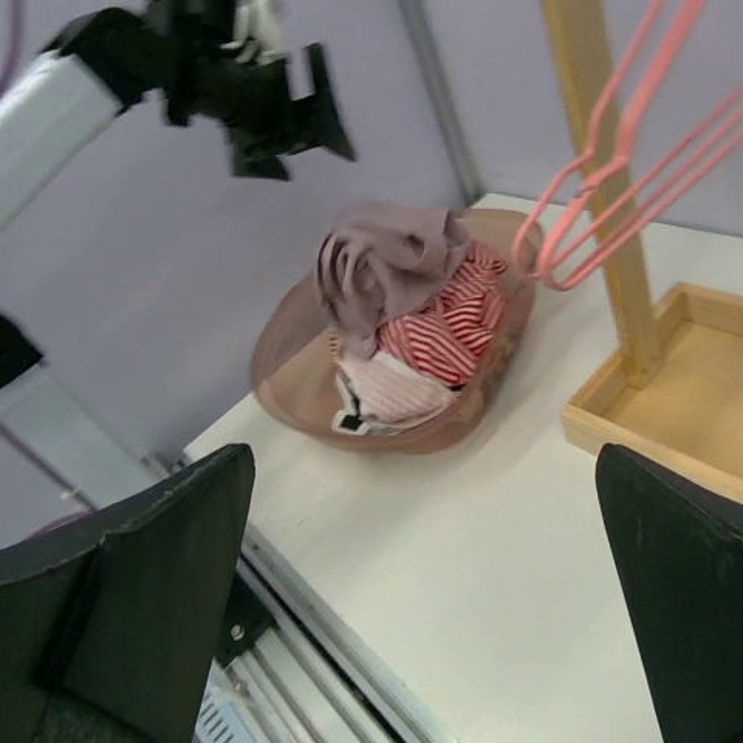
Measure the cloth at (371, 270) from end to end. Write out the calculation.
Physical size ≈ 20.0 cm
Opposite edges: (327, 313), (437, 209)
Size in the image = √((437 - 327)² + (313 - 209)²) = 151 px
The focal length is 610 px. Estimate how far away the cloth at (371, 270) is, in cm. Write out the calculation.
Depth = focal length × physical size / size in the image = 610 × 20.0 / 151 = 80.8 cm
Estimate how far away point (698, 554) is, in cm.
9.4
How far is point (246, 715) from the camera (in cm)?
57.2
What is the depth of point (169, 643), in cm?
10.2
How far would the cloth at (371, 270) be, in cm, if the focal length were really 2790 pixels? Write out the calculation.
Depth = focal length × physical size / size in the image = 2790 × 20.0 / 151 = 369.5 cm
